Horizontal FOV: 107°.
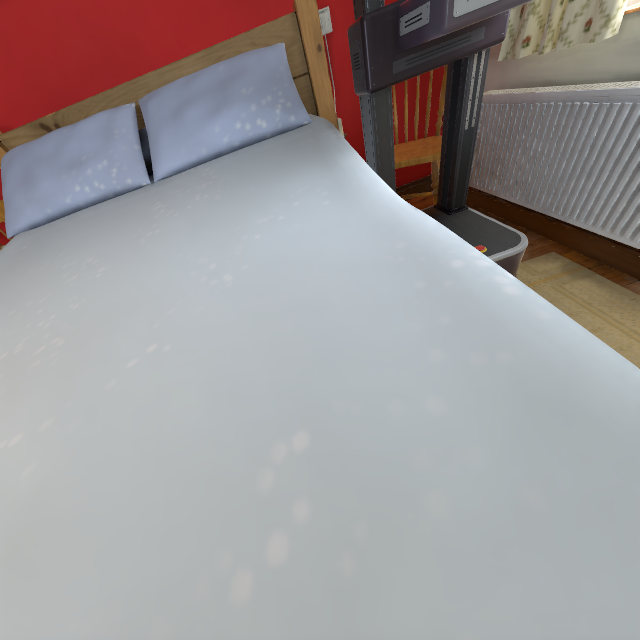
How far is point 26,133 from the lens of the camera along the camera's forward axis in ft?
3.847

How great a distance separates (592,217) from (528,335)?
1194mm

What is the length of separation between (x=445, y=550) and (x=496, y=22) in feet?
4.249

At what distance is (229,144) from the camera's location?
972 mm

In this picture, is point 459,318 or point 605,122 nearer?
point 459,318

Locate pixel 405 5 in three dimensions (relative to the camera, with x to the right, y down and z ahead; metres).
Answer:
(0.230, -0.845, 0.630)

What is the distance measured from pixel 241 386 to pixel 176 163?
1.120m

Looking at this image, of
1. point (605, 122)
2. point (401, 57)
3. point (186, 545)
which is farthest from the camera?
point (605, 122)

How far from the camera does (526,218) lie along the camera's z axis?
1.286 meters

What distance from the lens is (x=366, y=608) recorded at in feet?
0.512

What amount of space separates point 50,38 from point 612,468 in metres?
2.254

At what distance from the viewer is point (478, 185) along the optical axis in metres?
1.440

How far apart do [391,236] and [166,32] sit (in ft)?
5.564

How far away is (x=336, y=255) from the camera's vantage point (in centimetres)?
46.7

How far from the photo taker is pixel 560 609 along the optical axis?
0.137 meters

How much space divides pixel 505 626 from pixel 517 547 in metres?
0.041

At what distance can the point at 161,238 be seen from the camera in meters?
0.714

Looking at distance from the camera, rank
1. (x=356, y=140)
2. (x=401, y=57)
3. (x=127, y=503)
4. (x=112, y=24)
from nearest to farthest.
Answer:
1. (x=127, y=503)
2. (x=401, y=57)
3. (x=112, y=24)
4. (x=356, y=140)

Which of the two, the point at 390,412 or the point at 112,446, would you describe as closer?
the point at 390,412

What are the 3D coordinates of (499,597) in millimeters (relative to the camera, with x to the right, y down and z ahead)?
(111, 171, 145)

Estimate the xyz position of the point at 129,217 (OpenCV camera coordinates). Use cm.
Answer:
(-70.7, -38.1, 87.1)

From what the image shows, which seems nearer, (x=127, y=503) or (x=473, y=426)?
(x=473, y=426)

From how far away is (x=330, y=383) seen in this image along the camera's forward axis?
27.7 cm
